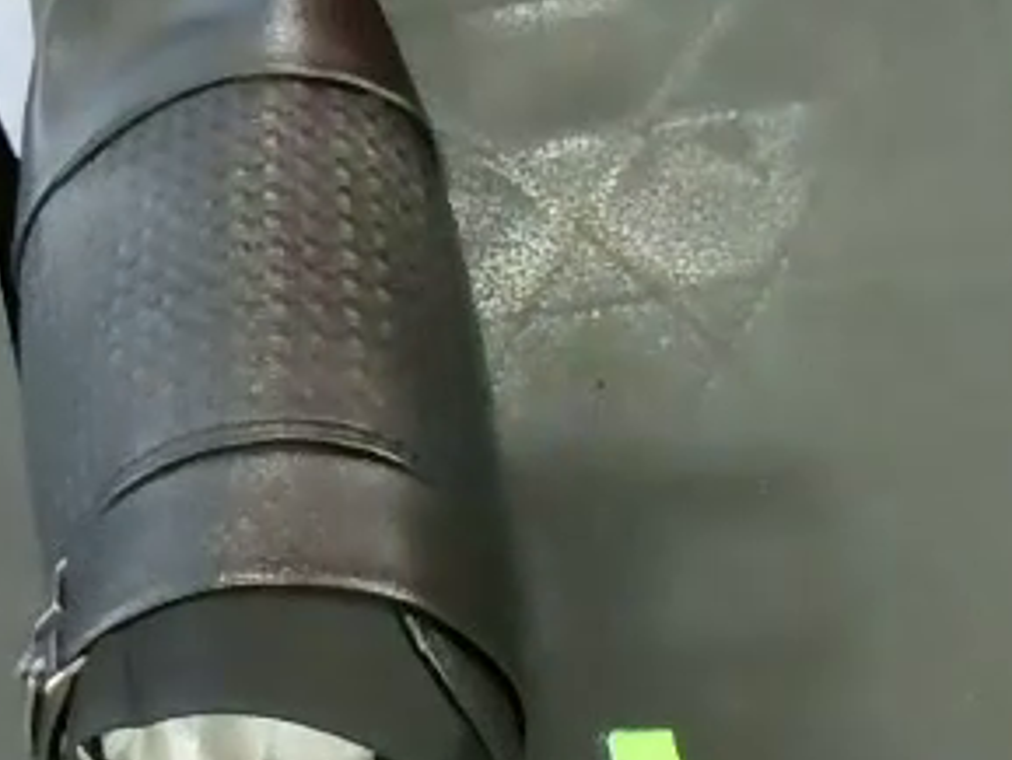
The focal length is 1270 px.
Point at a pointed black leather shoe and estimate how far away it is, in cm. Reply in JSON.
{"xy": [271, 509], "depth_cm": 17.0}
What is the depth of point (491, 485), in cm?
19.4
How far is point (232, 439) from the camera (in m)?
0.178
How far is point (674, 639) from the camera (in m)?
0.248
